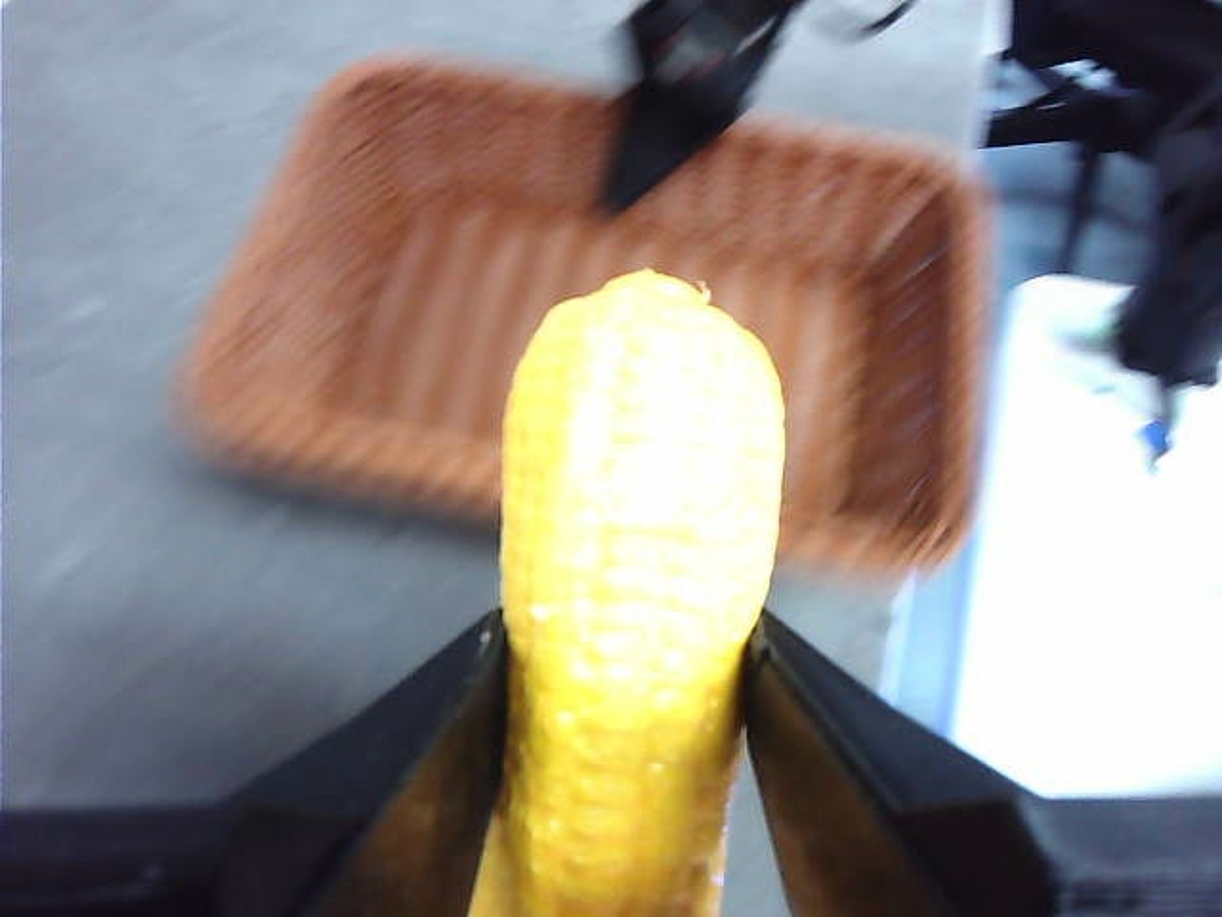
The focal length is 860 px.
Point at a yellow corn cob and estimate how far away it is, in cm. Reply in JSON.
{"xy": [642, 415], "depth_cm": 11.1}
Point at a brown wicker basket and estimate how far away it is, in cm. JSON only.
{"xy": [426, 220], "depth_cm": 50.2}
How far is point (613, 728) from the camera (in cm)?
11.3
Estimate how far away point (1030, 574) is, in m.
0.421
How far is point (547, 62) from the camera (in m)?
0.642
